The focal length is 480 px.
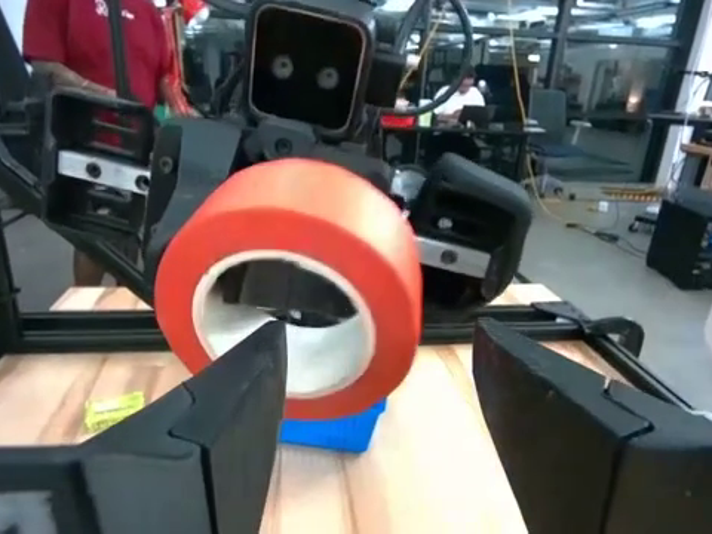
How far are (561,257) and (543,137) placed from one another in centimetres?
134.1

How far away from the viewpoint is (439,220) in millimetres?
184

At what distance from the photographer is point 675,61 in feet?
13.985

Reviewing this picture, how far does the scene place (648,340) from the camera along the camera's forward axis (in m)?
2.375

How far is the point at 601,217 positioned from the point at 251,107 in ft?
14.836

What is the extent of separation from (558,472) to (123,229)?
174mm

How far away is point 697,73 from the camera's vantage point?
4.132 meters

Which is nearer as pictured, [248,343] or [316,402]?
[248,343]

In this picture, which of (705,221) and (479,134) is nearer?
(705,221)

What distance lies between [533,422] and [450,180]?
0.355 ft

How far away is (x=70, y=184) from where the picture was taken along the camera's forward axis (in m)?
0.187

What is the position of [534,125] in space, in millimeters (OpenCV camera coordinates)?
(1505, -1195, 4086)

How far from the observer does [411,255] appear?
0.353ft

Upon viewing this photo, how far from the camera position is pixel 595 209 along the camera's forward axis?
4.315m

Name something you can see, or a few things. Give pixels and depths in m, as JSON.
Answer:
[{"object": "roll", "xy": [295, 282], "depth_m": 0.116}]

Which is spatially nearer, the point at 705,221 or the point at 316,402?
the point at 316,402

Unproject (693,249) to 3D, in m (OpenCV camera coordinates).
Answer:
(2.018, -0.102, 2.908)

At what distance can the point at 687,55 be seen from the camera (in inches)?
166.33
